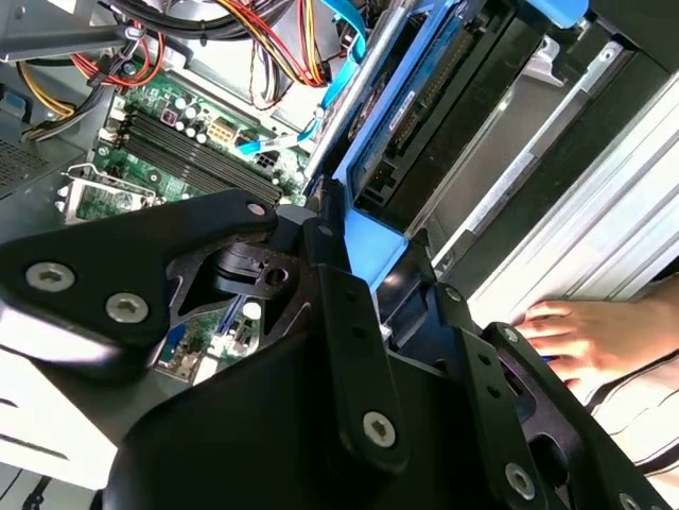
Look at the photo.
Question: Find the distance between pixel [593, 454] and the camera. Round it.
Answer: 0.08 m

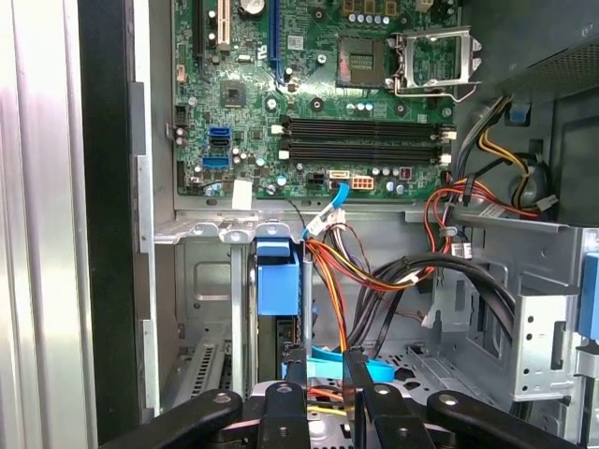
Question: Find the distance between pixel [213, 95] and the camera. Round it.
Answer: 0.32 m

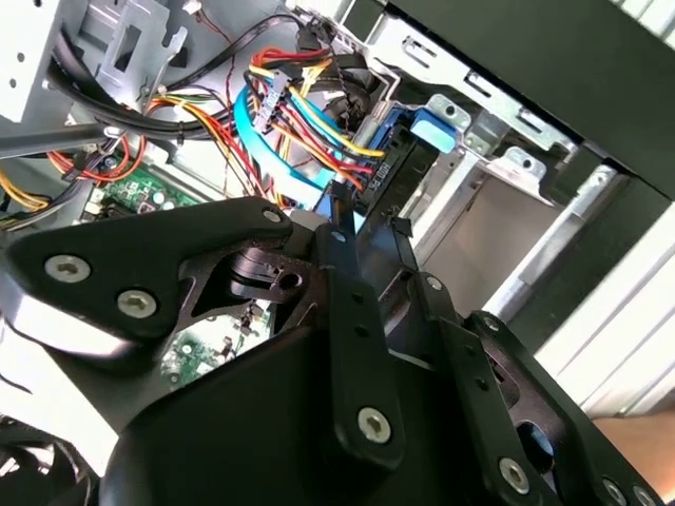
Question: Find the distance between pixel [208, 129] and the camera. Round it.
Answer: 0.25 m

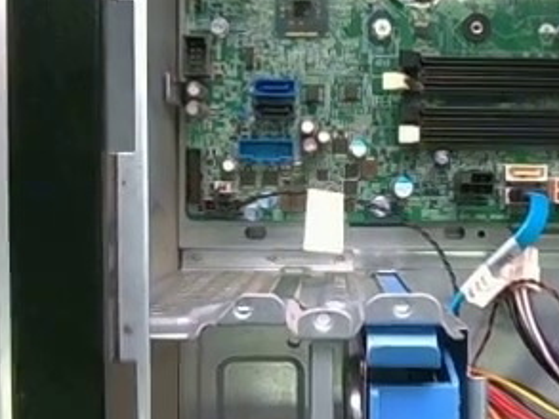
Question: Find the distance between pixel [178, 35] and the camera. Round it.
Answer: 0.31 m

